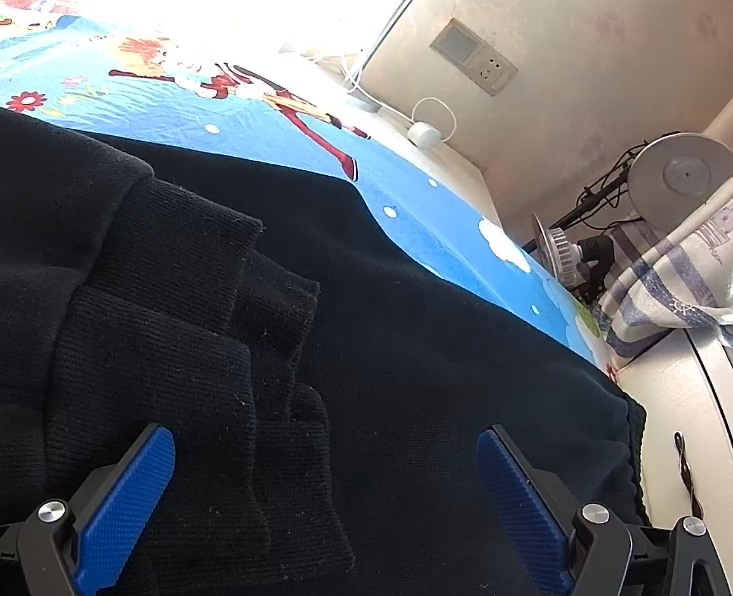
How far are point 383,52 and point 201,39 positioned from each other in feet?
1.367

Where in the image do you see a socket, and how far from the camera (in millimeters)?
(473, 58), 698 millimeters

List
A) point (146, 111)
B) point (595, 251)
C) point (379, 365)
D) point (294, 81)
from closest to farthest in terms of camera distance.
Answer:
point (379, 365)
point (146, 111)
point (294, 81)
point (595, 251)

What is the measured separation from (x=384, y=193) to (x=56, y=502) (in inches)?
13.91

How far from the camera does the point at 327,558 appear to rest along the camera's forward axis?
0.386 feet

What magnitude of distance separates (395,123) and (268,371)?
0.658m

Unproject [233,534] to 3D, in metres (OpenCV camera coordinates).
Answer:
(-0.040, 0.073, 0.100)

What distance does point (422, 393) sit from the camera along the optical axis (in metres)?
0.193

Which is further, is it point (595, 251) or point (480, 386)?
point (595, 251)

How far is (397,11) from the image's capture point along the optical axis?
0.587 meters

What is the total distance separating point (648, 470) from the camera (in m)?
0.384

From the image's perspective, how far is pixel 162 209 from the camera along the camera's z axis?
0.135 metres

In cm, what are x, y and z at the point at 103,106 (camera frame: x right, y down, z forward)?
(-19.5, -15.3, 22.3)

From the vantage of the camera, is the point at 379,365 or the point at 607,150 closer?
the point at 379,365

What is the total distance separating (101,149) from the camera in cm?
12.7

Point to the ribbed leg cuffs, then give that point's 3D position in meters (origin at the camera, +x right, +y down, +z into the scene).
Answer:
(225, 414), at (-0.046, 0.038, 0.117)

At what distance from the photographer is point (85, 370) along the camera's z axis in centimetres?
9.3

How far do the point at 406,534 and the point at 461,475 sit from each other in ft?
0.152

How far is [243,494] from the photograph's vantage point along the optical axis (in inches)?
4.39

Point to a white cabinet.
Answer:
(707, 445)

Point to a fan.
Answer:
(676, 172)
